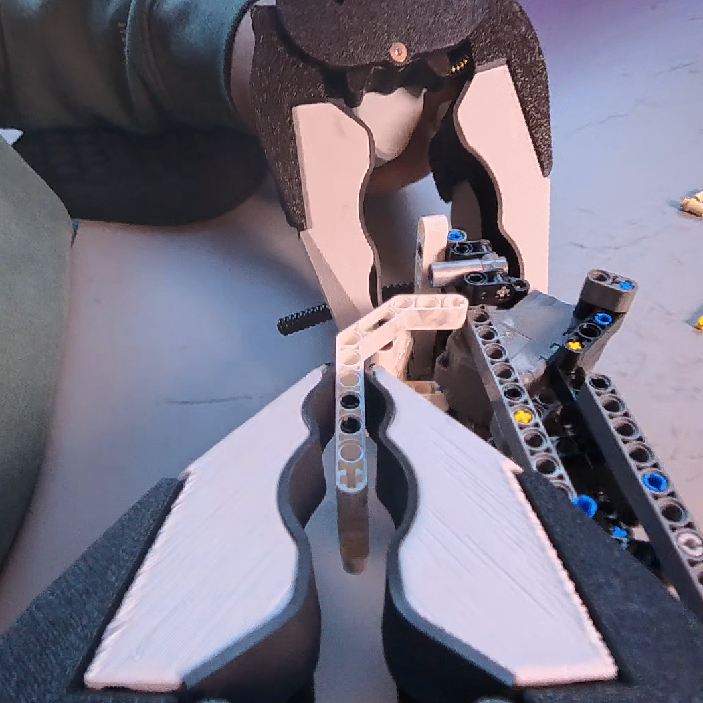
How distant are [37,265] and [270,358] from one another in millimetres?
122

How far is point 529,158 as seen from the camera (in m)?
0.201

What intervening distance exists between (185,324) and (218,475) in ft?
0.601

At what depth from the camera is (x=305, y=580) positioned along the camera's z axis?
7.2 cm

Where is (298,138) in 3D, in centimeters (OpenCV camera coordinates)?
(-1.7, -7.0, 19.5)

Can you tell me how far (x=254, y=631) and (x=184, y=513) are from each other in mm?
26

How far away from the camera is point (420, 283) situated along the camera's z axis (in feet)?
0.620

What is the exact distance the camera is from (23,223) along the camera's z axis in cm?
27.3

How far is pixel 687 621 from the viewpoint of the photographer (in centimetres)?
6.5

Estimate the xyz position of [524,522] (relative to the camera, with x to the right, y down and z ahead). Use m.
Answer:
(0.028, 0.028, 0.082)

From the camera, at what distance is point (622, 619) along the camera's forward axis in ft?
0.215

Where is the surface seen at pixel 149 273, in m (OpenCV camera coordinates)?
(-0.105, -0.038, 0.292)

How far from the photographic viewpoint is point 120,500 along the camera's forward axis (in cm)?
20.6

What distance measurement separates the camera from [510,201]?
0.653 feet

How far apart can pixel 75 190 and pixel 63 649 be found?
313 mm

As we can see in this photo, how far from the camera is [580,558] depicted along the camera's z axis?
75mm
